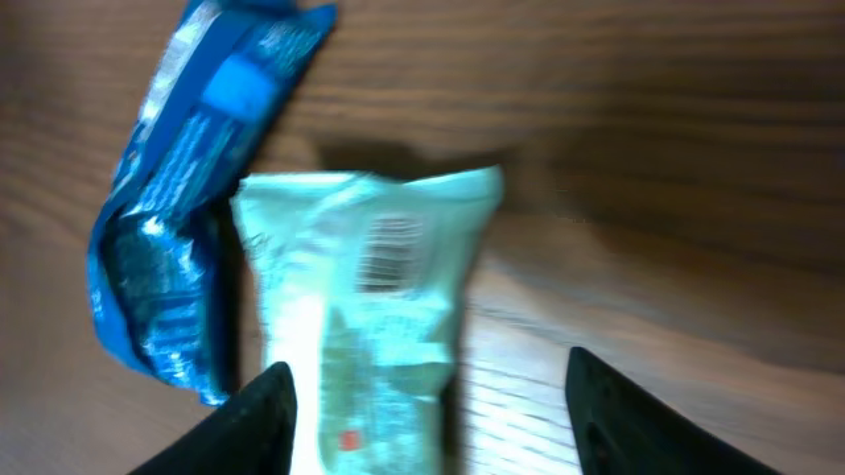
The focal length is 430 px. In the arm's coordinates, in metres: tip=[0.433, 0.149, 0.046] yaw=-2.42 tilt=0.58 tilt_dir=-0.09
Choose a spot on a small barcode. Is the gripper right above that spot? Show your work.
Small barcode: at (388, 271)
Going straight down, the gripper lands at: (485, 337)
Offset right in the image ≈ -0.018 m
Offset up in the image ≈ 0.025 m
Image right, in the arm's axes = (cos(yaw), sin(yaw)) = (cos(-2.42), sin(-2.42)) = (-0.751, -0.661)
Image up, in the arm's axes = (-sin(yaw), cos(yaw)) = (0.661, -0.751)
Move = offset right × image right + offset up × image up = -0.018 × (-0.751, -0.661) + 0.025 × (0.661, -0.751) = (0.030, -0.007) m
New position = tip + move = (0.433, 0.149) + (0.030, -0.007) = (0.463, 0.142) m
Distance to move = √(0.030² + (-0.007)²) = 0.031 m
Lined up (within 0.02 m)? 0.031 ≥ 0.02, so no
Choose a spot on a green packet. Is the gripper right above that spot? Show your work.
Green packet: at (359, 239)
Going straight down, the gripper lands at: (485, 337)
Offset right in the image ≈ -0.026 m
Offset up in the image ≈ 0.034 m
Image right, in the arm's axes = (cos(yaw), sin(yaw)) = (cos(-2.42), sin(-2.42)) = (-0.751, -0.661)
Image up, in the arm's axes = (-sin(yaw), cos(yaw)) = (0.661, -0.751)
Move = offset right × image right + offset up × image up = -0.026 × (-0.751, -0.661) + 0.034 × (0.661, -0.751) = (0.042, -0.008) m
New position = tip + move = (0.433, 0.149) + (0.042, -0.008) = (0.475, 0.141) m
Distance to move = √(0.042² + (-0.008)²) = 0.043 m
Lined up (within 0.02 m)? 0.043 ≥ 0.02, so no
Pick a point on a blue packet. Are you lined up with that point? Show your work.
Blue packet: at (244, 41)
Going straight down, the gripper lands at: (485, 337)
Offset right in the image ≈ -0.080 m
Offset up in the image ≈ 0.103 m
Image right, in the arm's axes = (cos(yaw), sin(yaw)) = (cos(-2.42), sin(-2.42)) = (-0.751, -0.661)
Image up, in the arm's axes = (-sin(yaw), cos(yaw)) = (0.661, -0.751)
Move = offset right × image right + offset up × image up = -0.080 × (-0.751, -0.661) + 0.103 × (0.661, -0.751) = (0.128, -0.024) m
New position = tip + move = (0.433, 0.149) + (0.128, -0.024) = (0.561, 0.125) m
Distance to move = √(0.128² + (-0.024)²) = 0.130 m
Lined up (within 0.02 m)? 0.130 ≥ 0.02, so no
